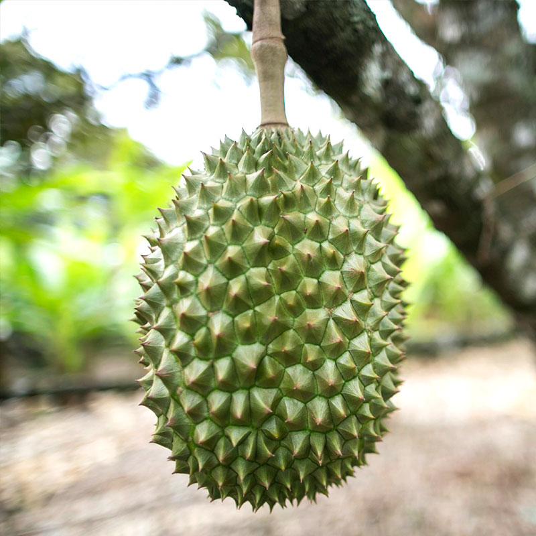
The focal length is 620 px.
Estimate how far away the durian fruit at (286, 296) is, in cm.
35.5
